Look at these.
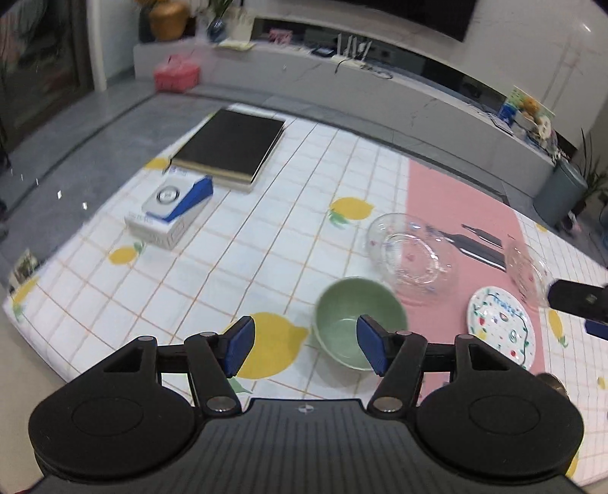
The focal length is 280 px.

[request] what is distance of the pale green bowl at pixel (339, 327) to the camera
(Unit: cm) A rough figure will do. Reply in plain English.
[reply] Measured from the camera, the pale green bowl at pixel (339, 327) is 28 cm away.
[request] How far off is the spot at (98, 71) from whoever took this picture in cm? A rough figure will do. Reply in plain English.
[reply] Along the camera's viewing axis, the spot at (98, 71) is 128 cm out.
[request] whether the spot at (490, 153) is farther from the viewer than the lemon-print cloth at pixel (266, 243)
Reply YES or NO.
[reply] YES
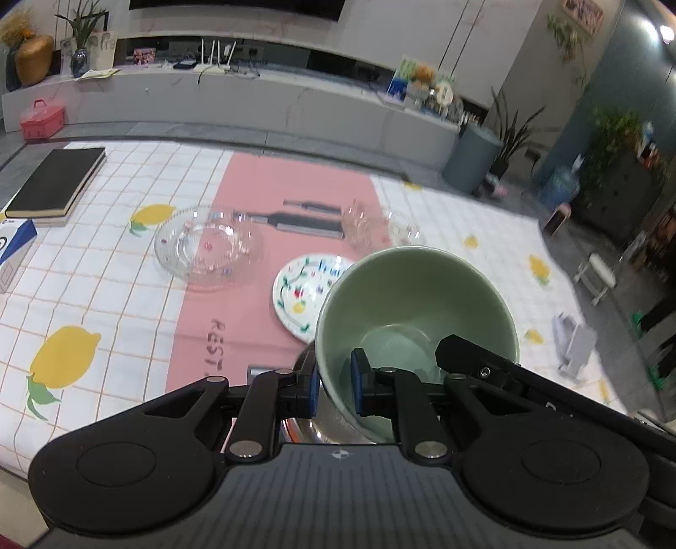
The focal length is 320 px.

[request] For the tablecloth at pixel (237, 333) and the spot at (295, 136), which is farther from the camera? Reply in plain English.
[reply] Of the tablecloth at pixel (237, 333) and the spot at (295, 136), the one with the larger depth is the spot at (295, 136).
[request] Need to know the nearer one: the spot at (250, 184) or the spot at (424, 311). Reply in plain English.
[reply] Of the spot at (424, 311) and the spot at (250, 184), the one nearer the lens is the spot at (424, 311).
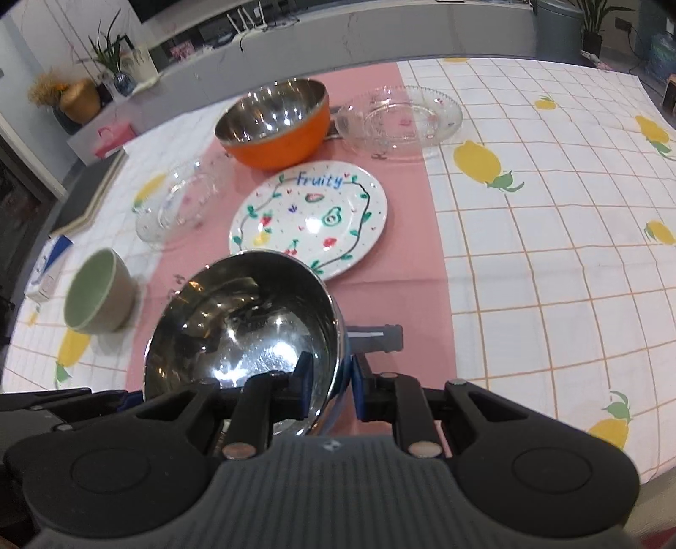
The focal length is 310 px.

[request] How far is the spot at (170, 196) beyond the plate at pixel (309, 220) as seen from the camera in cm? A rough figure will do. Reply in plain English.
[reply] Measured from the camera, the spot at (170, 196) sits behind the plate at pixel (309, 220) by 9 cm.
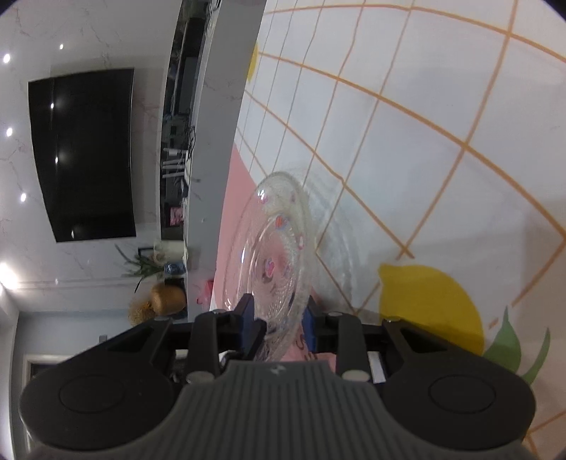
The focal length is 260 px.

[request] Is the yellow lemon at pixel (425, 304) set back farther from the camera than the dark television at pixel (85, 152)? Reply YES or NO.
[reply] NO
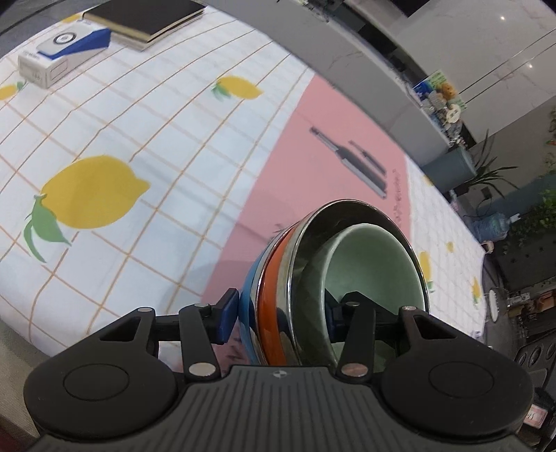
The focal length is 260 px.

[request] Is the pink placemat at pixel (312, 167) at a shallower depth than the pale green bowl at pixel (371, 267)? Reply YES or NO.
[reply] NO
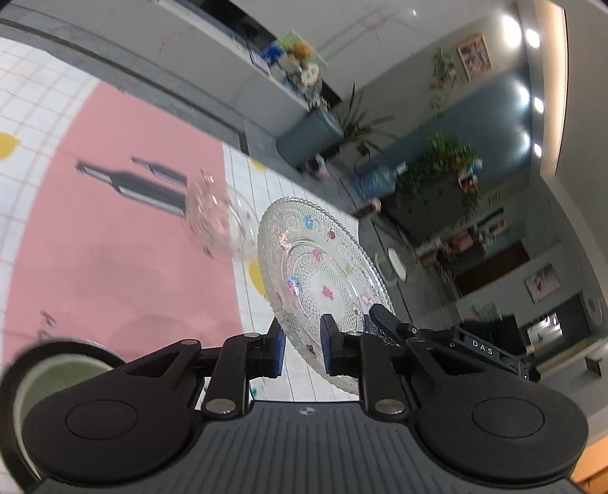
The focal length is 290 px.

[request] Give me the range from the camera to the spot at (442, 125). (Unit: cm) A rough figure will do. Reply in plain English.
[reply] The spot at (442, 125) sits 220 cm from the camera.
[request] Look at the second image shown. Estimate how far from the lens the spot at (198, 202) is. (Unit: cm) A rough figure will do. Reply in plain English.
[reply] The distance from the camera to the spot at (198, 202) is 43 cm.
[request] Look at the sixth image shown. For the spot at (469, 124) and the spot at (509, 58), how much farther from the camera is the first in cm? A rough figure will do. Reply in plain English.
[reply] The spot at (469, 124) sits deeper in the scene than the spot at (509, 58), by 62 cm.
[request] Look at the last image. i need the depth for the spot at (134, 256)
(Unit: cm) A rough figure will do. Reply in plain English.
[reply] The camera is separated from the spot at (134, 256) by 27 cm.
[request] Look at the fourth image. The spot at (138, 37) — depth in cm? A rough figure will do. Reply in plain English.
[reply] From where the picture was taken, the spot at (138, 37) is about 97 cm away.
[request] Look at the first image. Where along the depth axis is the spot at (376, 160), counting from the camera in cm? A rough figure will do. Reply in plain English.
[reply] Along the camera's viewing axis, the spot at (376, 160) is 50 cm out.
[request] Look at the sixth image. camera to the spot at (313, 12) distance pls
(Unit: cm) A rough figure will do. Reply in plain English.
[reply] Relative to the camera, the spot at (313, 12) sits at a depth of 126 cm.
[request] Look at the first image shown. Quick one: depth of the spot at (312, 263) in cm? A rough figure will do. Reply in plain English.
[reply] Measured from the camera, the spot at (312, 263) is 34 cm away.
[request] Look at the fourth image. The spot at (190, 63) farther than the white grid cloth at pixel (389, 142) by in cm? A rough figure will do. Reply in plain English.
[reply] The depth gap between the white grid cloth at pixel (389, 142) and the farther spot at (190, 63) is 111 cm.
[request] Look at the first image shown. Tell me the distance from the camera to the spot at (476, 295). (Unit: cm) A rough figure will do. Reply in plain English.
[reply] From the lens, the spot at (476, 295) is about 33 cm away.
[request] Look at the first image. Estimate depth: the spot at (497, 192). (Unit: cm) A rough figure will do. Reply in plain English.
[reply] Relative to the camera, the spot at (497, 192) sits at a depth of 130 cm.
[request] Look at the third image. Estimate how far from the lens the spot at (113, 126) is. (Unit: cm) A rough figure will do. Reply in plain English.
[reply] Looking through the camera, the spot at (113, 126) is about 142 cm away.
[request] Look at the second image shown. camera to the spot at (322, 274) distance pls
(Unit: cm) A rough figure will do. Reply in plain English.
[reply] The range from the camera to the spot at (322, 274) is 40 cm.
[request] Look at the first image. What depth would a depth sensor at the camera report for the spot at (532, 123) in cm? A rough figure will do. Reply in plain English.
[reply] The estimated depth of the spot at (532, 123) from the camera is 115 cm.
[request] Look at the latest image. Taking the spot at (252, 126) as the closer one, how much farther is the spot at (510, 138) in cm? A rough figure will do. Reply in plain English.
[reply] The offset in depth of the spot at (510, 138) relative to the spot at (252, 126) is 86 cm.
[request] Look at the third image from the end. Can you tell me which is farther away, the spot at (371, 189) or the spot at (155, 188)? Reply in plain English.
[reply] Of the pair the spot at (371, 189) and the spot at (155, 188), the one farther out is the spot at (155, 188).
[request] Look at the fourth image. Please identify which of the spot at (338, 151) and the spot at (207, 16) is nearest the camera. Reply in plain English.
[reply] Between the spot at (338, 151) and the spot at (207, 16), the one more in the foreground is the spot at (338, 151).
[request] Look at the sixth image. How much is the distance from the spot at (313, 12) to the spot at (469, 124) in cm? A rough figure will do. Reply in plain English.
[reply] A string stretched from the spot at (313, 12) to the spot at (469, 124) would measure 177 cm.
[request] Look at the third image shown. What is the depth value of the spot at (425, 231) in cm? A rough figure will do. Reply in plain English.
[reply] Looking through the camera, the spot at (425, 231) is about 24 cm away.
